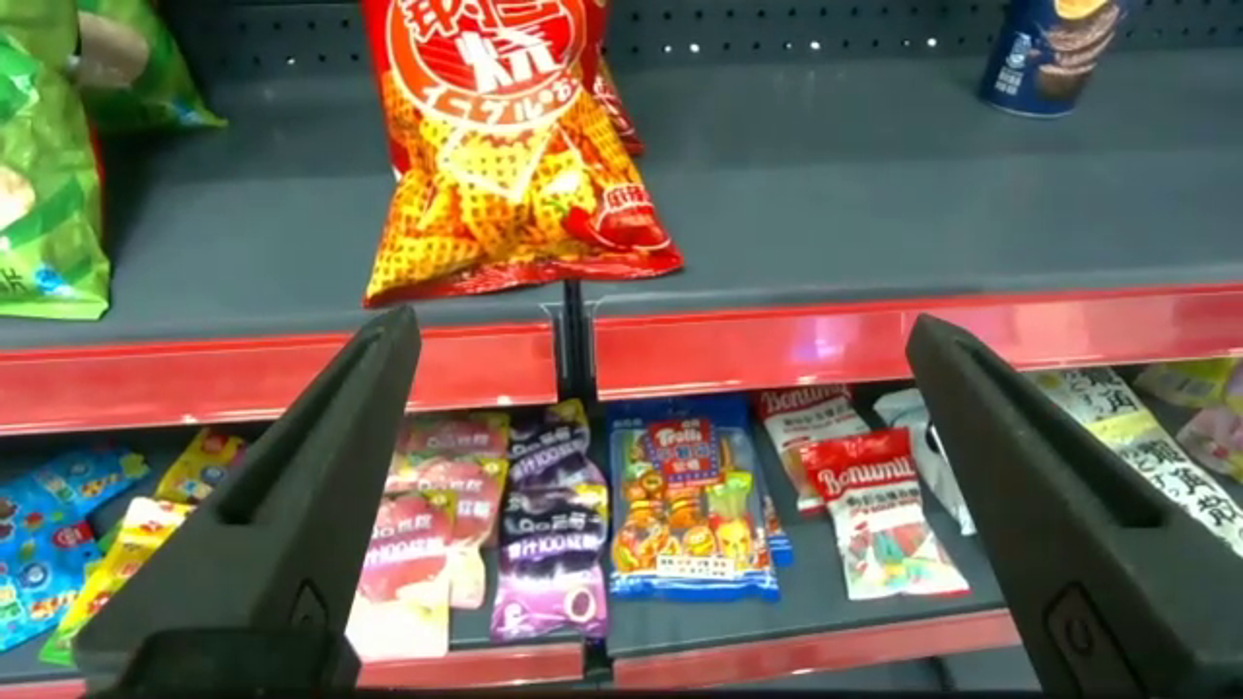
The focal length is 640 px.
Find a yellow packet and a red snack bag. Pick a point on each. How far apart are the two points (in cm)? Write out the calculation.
Yellow packet: at (214, 453), depth ≈ 69.2 cm
Red snack bag: at (861, 466), depth ≈ 68.3 cm
Offset in the image plane ≈ 70.0 cm
Depth offset = 69.2 - 68.3 = 0.9 cm
Distance = sqrt(offset in the image plane^2 + depth offset^2) = sqrt(70.0^2 + 0.9^2) = 70.0 cm
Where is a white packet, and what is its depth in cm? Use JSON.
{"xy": [900, 406], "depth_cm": 74.4}
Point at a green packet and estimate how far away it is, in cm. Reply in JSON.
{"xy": [127, 65], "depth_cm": 39.5}
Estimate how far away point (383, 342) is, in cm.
11.5
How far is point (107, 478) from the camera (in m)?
0.689
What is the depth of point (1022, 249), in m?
0.330
